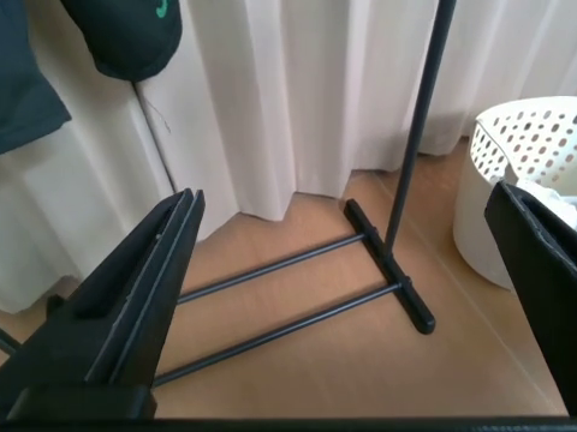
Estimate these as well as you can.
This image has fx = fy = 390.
* **greater camera distance (the spot at pixel x=535, y=47, the spot at pixel x=235, y=402):** the spot at pixel x=535, y=47
* **camera depth of the spot at pixel x=426, y=35:** 824 millimeters
* **farther target (the spot at pixel x=185, y=395, the spot at pixel x=462, y=95):** the spot at pixel x=462, y=95
* **depth to the spot at pixel x=287, y=124:** 903 millimeters
* **distance camera to the spot at pixel x=227, y=319:** 884 millimeters
